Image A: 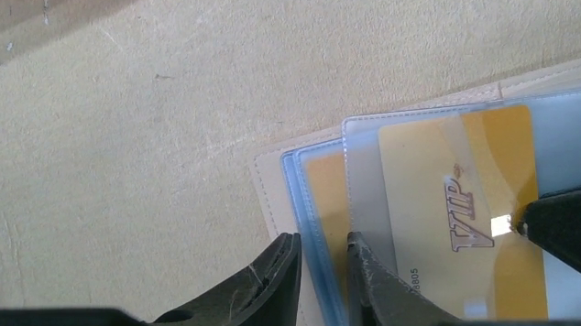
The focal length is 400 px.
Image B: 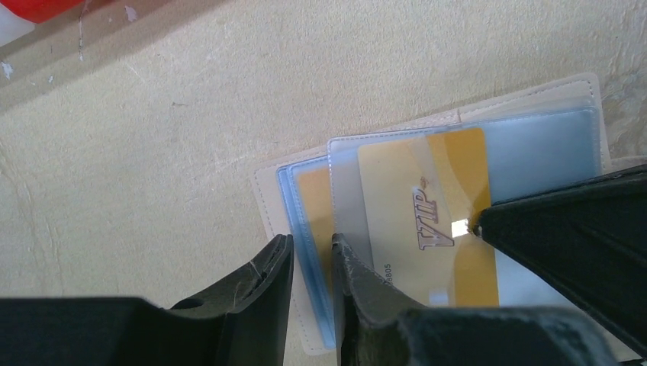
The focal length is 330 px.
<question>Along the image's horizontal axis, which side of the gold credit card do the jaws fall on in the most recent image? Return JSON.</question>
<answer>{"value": "left"}</answer>
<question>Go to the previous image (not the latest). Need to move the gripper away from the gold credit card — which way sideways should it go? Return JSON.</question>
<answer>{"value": "left"}</answer>
